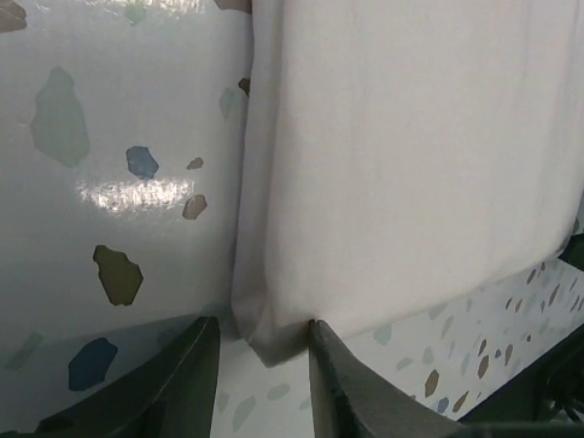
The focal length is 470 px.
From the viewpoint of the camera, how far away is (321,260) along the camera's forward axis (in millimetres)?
145

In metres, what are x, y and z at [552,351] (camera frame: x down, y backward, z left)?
(0.122, -0.424, -0.239)

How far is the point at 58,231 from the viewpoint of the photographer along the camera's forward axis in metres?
0.11

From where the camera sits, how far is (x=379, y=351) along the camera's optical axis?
22.4cm

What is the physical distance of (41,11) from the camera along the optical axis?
9.9cm

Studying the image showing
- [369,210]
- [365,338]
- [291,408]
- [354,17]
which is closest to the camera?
[354,17]

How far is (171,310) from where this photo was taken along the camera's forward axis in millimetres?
139

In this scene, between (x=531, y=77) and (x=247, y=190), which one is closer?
(x=247, y=190)

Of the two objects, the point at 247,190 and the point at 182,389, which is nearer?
the point at 182,389

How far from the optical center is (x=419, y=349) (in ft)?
0.82

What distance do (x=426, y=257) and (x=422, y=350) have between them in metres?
0.09

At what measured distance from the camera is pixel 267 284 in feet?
0.45

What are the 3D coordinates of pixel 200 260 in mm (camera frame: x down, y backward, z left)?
(12, -142, 28)

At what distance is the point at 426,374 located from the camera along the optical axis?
0.870ft

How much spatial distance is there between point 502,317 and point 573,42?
6.90 inches

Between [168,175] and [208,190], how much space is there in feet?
0.04

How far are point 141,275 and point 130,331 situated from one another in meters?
0.02

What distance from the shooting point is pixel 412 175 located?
0.560ft

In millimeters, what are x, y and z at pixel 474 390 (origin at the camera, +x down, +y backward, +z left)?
(121, -324, -129)

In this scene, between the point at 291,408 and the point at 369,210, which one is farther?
the point at 291,408

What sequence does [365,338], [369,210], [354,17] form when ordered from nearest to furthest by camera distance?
[354,17] → [369,210] → [365,338]

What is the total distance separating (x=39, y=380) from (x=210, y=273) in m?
0.06

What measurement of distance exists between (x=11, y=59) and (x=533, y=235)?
0.26 meters
